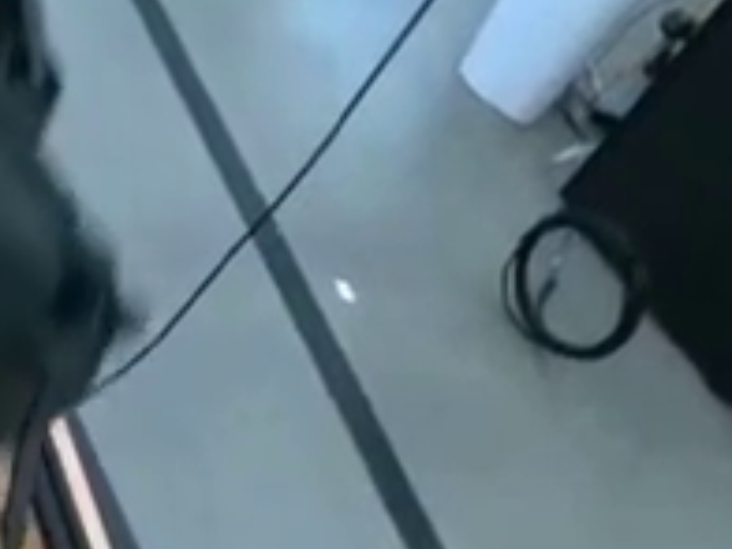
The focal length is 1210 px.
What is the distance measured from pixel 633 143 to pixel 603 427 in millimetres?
650

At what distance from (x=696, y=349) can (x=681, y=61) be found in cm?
59.3

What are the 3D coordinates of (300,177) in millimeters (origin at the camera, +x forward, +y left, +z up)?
(2672, 147, 205)

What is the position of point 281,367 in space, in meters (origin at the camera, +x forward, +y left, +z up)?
(2.231, 0.153, -0.168)

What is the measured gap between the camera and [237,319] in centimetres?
226.5

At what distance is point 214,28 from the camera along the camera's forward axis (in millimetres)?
2953

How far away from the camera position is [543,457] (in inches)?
94.71

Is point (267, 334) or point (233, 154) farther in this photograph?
point (233, 154)

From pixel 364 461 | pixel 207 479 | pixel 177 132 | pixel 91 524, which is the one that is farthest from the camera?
pixel 177 132

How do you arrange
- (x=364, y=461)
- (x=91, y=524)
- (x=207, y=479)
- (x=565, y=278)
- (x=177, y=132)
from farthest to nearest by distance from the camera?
1. (x=565, y=278)
2. (x=177, y=132)
3. (x=364, y=461)
4. (x=207, y=479)
5. (x=91, y=524)

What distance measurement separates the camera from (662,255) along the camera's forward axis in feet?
9.33

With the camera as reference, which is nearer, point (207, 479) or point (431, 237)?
point (207, 479)

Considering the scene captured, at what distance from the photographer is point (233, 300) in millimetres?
2302

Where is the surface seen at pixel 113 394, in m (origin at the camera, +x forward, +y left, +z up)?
(1.984, 0.413, -0.194)

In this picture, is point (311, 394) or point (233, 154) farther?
point (233, 154)

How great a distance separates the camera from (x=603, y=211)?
292.1cm

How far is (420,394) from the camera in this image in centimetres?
236.8

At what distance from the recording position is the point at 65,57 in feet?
8.50

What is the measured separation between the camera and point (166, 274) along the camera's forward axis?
2.26 meters

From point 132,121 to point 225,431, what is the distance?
808 mm

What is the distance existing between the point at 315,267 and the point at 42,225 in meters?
2.20

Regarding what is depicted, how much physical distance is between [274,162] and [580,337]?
73.5 cm

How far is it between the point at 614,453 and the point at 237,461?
83.8 cm
